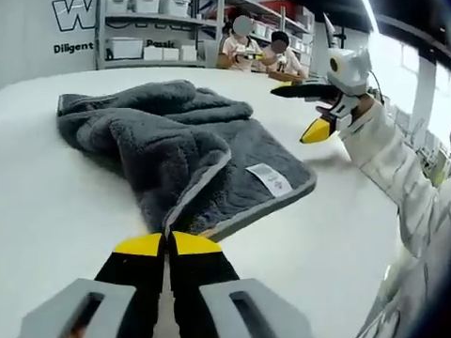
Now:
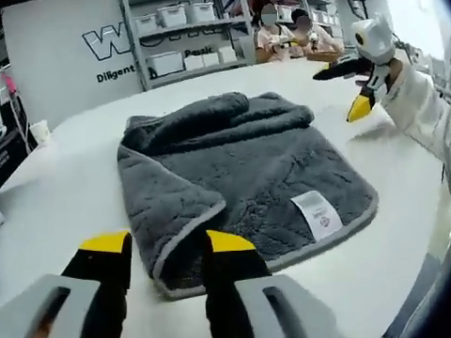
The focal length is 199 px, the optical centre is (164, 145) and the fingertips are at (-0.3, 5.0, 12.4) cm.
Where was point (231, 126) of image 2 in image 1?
[183, 111]
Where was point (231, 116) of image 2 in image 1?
[183, 102]
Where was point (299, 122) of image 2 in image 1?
[243, 115]
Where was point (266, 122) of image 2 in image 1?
[213, 111]
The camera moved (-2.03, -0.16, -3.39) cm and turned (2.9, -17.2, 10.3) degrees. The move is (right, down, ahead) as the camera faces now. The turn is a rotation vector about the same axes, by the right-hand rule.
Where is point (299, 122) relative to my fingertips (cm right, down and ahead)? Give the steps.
In image 1: (243, 115)
Lens distortion: too large to triangulate
Depth by eye ~ 25.6 cm
Right of the camera ~ 21.0 cm
Down from the camera ~ -3.5 cm
From the fingertips = (right, down, depth) - fingertips = (21.0, -3.5, 25.6) - (-0.3, 5.0, 12.4) = (21.3, -8.5, 13.2) cm
Is that point where the fingertips would close? no
